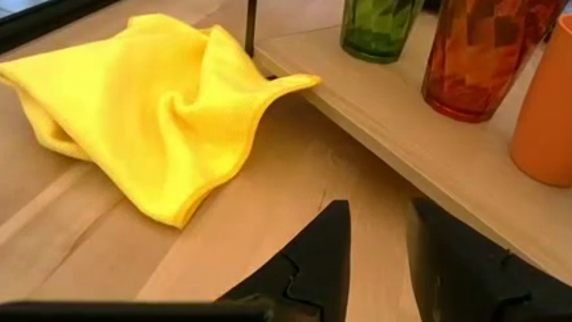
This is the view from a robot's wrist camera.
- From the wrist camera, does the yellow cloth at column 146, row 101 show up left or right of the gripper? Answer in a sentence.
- Horizontally, the yellow cloth at column 146, row 101 is offset from the gripper to the left.
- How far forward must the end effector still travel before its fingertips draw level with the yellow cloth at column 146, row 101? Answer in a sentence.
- The fingertips would draw level with the yellow cloth at column 146, row 101 after a forward move of 19.9 centimetres.
